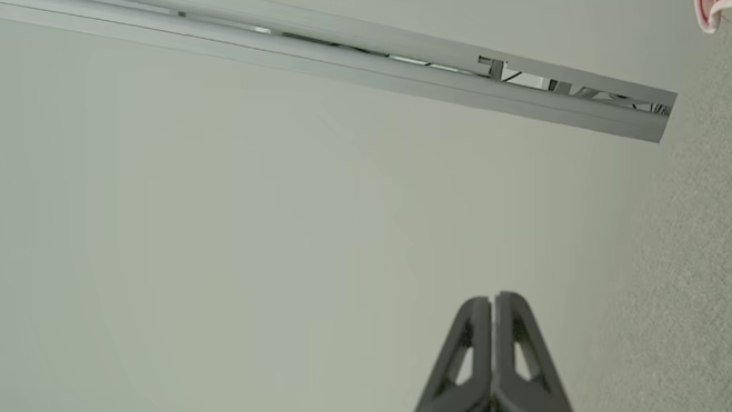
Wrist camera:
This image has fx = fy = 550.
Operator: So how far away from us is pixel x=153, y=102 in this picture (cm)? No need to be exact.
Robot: Roughly 72 centimetres
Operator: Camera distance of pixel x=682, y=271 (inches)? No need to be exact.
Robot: Roughly 11 inches
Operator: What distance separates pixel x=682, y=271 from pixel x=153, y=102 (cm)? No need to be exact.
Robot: Roughly 63 centimetres
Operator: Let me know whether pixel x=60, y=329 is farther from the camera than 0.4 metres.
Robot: Yep
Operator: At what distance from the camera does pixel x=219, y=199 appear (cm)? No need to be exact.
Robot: Roughly 77 centimetres
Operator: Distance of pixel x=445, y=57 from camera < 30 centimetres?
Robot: Nope
